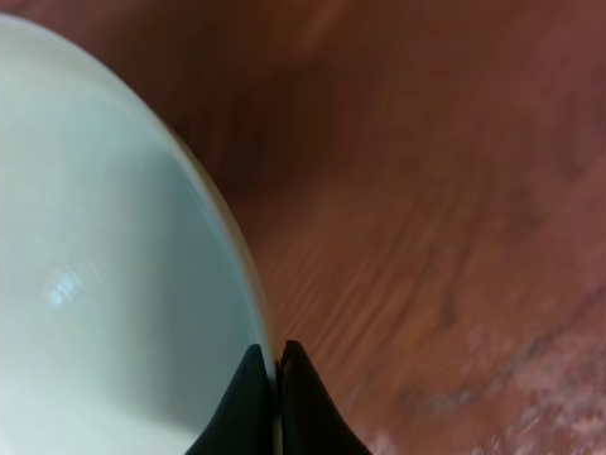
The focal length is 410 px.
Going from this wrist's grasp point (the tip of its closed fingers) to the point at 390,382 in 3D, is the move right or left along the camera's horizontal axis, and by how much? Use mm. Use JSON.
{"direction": "right", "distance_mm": 61}

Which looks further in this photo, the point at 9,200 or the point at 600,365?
the point at 600,365

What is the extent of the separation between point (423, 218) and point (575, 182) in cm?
8.0

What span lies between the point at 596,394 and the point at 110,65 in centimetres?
38.5

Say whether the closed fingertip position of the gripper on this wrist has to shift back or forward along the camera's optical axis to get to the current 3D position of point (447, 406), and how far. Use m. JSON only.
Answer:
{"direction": "forward", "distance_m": 0.145}

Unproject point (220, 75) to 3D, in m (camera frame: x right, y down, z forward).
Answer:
(-0.060, -0.110, 0.291)

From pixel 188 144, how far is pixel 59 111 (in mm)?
197

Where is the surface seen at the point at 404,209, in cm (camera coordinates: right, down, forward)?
(6.1, -1.1, 25.4)

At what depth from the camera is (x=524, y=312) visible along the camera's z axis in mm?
236

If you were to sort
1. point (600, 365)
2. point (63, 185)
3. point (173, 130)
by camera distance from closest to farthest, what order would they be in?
point (63, 185) < point (600, 365) < point (173, 130)

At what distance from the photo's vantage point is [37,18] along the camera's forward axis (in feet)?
1.105

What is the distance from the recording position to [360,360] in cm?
25.2

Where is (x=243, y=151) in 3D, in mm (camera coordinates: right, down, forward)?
(-42, -53, 281)

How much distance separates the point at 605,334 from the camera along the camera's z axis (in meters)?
0.227

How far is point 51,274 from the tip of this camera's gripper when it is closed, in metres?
0.064

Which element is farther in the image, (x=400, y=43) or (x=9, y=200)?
(x=400, y=43)

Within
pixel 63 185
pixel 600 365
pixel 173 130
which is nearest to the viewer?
pixel 63 185

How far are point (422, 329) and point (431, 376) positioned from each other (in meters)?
0.027

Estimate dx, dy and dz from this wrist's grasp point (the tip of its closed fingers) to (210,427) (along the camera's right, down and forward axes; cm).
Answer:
(-0.4, -0.5, -3.5)

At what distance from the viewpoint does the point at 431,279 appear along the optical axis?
247 mm

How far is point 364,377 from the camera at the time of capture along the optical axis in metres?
0.251

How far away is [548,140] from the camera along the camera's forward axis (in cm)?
24.0

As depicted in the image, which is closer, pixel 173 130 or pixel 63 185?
pixel 63 185

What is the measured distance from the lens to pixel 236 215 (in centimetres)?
27.8

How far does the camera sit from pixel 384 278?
0.253 metres

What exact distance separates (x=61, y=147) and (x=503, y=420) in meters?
0.251

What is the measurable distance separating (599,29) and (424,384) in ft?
0.722
